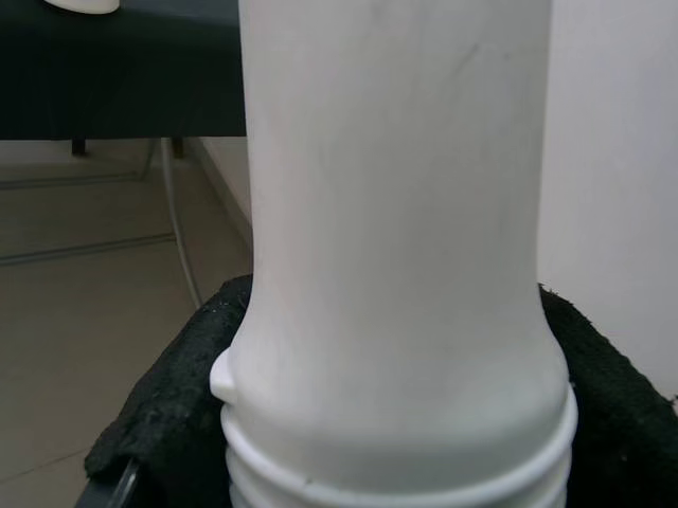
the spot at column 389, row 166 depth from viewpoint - 0.056 metres
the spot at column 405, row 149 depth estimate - 0.055 metres
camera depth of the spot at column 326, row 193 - 0.057 metres
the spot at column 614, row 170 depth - 0.438 metres
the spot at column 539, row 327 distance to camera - 0.061 metres
